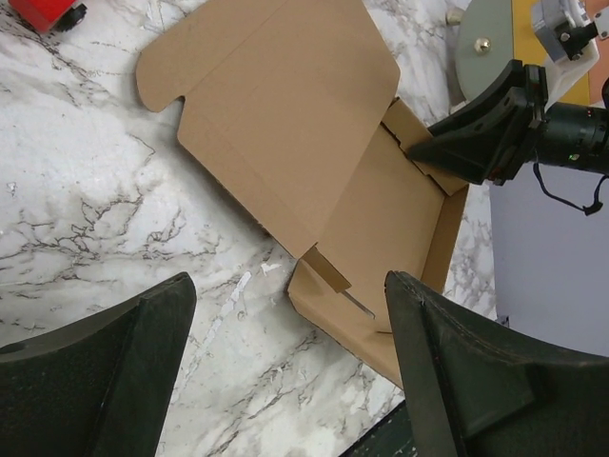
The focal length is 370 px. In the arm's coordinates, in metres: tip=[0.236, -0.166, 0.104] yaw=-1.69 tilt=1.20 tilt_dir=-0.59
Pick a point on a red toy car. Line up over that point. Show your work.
Red toy car: at (48, 14)
Where the gripper would land: (167, 278)
Offset right in the picture ≈ -0.070 m
Offset up in the picture ≈ 0.108 m
Picture right, in the arm's axes = (cos(yaw), sin(yaw)) = (cos(-1.69), sin(-1.69)) = (-0.119, -0.993)
Picture up, in the arm's axes = (-sin(yaw), cos(yaw)) = (0.993, -0.119)
Move = offset right · picture right + offset up · picture up = -0.070 · (-0.119, -0.993) + 0.108 · (0.993, -0.119) = (0.116, 0.057) m
New position = tip + move = (0.236, -0.166) + (0.116, 0.057) = (0.352, -0.109) m
Distance to move = √(0.116² + 0.057²) = 0.129 m
Lined up to begin with (within 0.02 m)? 0.129 ≥ 0.02, so no
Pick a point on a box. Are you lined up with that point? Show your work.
Box: at (295, 119)
Where the gripper would land: (167, 278)
Offset right in the picture ≈ 0.085 m
Offset up in the picture ≈ 0.114 m
Picture right, in the arm's axes = (cos(yaw), sin(yaw)) = (cos(-1.69), sin(-1.69)) = (-0.119, -0.993)
Picture up, in the arm's axes = (-sin(yaw), cos(yaw)) = (0.993, -0.119)
Move = offset right · picture right + offset up · picture up = 0.085 · (-0.119, -0.993) + 0.114 · (0.993, -0.119) = (0.103, -0.098) m
New position = tip + move = (0.236, -0.166) + (0.103, -0.098) = (0.339, -0.264) m
Distance to move = √(0.103² + (-0.098)²) = 0.142 m
Lined up (within 0.02 m)? 0.142 ≥ 0.02, so no
